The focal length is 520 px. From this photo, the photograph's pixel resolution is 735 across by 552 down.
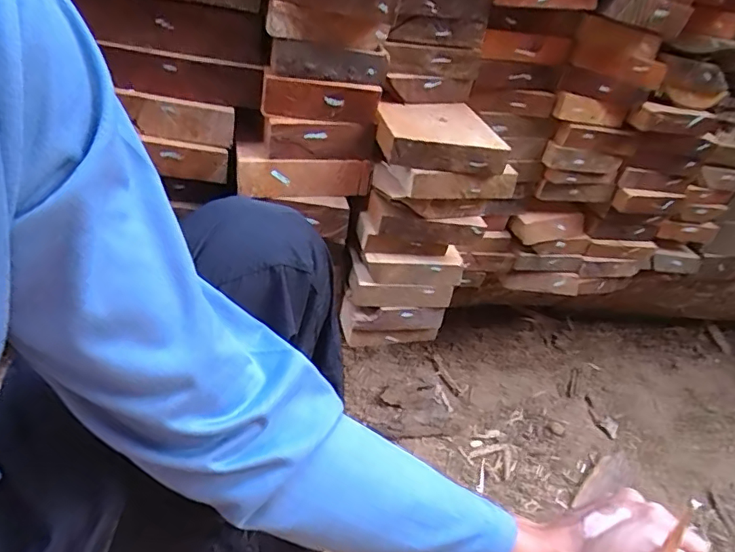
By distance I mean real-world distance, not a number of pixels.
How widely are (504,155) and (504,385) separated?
0.551 meters

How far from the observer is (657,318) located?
115.2 centimetres

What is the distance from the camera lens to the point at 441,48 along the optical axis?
1.917 feet

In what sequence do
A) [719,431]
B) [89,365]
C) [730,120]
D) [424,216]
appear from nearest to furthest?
[89,365] → [424,216] → [730,120] → [719,431]

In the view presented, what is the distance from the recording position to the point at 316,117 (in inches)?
21.66

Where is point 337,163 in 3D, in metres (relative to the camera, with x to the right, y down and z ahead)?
(-0.033, -0.125, 0.576)

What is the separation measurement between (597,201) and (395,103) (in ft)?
1.238

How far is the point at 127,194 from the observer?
262 millimetres

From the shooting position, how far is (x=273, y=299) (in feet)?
1.178

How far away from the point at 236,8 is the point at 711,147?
2.260ft

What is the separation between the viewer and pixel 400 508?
0.344 metres

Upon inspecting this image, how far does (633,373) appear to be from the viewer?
1065 millimetres

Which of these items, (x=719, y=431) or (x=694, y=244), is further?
(x=719, y=431)

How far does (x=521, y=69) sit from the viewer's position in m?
0.635

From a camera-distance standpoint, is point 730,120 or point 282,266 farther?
point 730,120

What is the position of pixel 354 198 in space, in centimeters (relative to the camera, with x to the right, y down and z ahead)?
(-1.6, -9.1, 60.9)

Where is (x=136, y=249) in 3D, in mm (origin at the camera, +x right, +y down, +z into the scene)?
(-116, -13, 260)

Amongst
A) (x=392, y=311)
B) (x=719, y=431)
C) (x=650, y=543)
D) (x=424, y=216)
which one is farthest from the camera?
(x=719, y=431)

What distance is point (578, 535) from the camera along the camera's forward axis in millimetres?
375

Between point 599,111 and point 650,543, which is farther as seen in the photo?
point 599,111

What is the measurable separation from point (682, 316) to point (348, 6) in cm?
102.6

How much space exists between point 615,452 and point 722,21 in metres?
0.689

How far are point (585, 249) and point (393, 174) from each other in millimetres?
414
